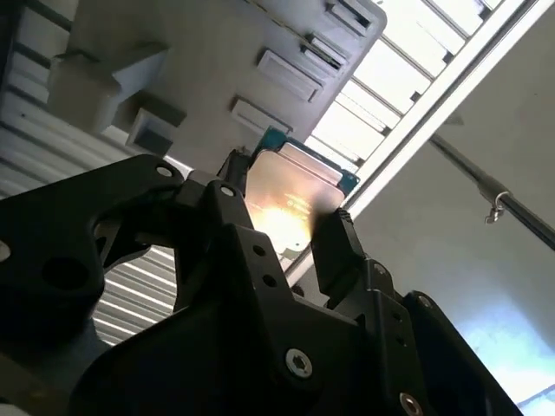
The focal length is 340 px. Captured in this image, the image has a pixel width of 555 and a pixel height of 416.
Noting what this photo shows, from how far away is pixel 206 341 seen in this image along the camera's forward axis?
2.69 inches

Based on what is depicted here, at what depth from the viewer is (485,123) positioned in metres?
1.18

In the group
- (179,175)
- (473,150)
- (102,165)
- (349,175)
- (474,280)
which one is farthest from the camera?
(474,280)

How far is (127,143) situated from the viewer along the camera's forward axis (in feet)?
0.95

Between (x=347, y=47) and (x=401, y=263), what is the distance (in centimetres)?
138.3

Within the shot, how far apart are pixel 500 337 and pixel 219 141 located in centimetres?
208.7

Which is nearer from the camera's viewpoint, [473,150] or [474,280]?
[473,150]

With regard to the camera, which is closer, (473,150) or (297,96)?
(297,96)

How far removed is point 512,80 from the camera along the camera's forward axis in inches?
43.41

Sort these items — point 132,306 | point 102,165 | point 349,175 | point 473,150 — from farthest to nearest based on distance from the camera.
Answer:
point 473,150 > point 132,306 > point 102,165 > point 349,175

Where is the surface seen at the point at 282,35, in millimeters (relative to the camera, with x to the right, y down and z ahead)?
(4, -143, 283)

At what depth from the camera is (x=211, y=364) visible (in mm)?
64

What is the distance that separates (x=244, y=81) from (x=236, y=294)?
0.26 metres

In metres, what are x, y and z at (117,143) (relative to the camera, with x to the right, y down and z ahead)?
(-0.158, -0.063, 0.337)

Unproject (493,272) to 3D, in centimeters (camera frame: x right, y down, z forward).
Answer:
(99.5, 29.9, 155.7)

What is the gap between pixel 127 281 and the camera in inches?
17.06

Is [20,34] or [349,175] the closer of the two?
[349,175]

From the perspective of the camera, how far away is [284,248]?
15.8 centimetres

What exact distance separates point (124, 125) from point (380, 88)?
0.797 ft

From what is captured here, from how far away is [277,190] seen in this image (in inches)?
5.56

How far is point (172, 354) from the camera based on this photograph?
0.204 feet

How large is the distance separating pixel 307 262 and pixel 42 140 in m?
0.31

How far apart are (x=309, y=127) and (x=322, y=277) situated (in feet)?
0.70
